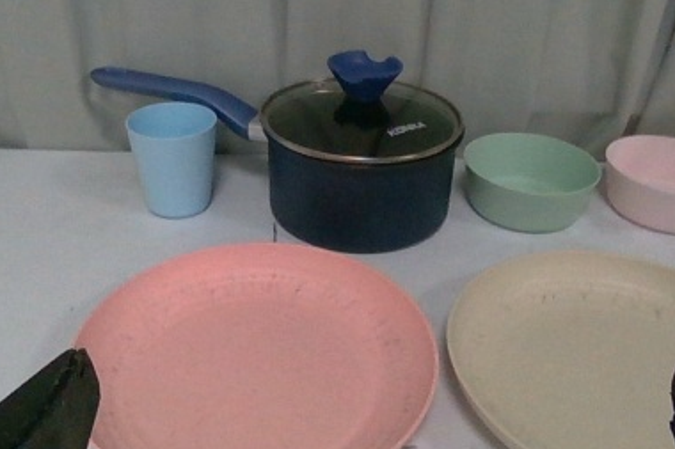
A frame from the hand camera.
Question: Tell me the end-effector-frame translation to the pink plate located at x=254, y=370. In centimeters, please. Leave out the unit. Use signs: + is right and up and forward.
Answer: (-4.1, -25.2, 26.8)

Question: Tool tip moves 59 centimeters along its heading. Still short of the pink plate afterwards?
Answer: nope

